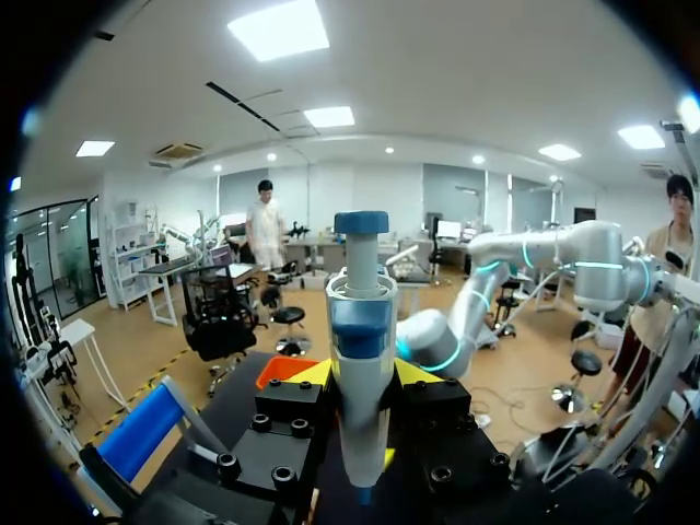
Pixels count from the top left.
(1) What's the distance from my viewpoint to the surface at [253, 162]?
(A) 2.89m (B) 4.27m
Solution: B
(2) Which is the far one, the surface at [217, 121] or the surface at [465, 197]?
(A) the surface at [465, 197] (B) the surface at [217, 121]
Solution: A
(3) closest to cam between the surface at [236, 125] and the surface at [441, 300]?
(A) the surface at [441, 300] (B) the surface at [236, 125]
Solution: B
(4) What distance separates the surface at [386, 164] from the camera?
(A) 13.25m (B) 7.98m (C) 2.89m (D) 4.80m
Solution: D
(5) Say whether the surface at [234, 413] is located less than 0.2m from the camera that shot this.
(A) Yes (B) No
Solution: B
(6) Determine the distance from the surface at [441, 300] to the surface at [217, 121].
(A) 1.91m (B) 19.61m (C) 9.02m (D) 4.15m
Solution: D
